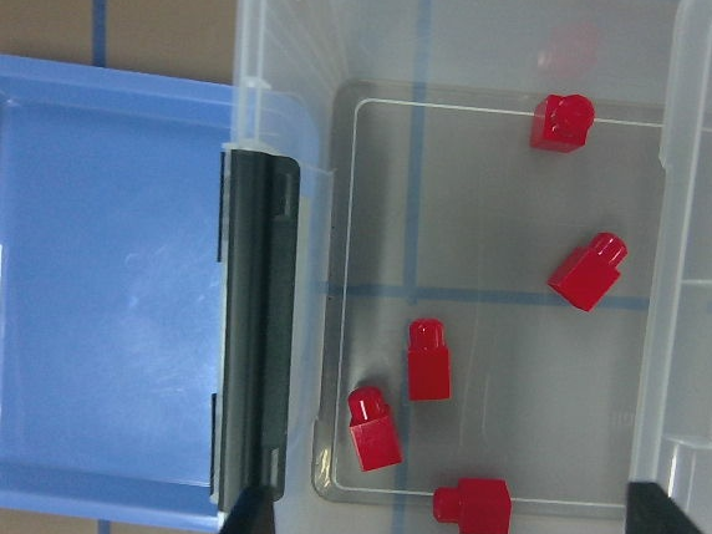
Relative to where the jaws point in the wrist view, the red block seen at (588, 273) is four centimetres up.
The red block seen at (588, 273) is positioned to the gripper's right.
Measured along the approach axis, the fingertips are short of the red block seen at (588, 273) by twenty-six centimetres.
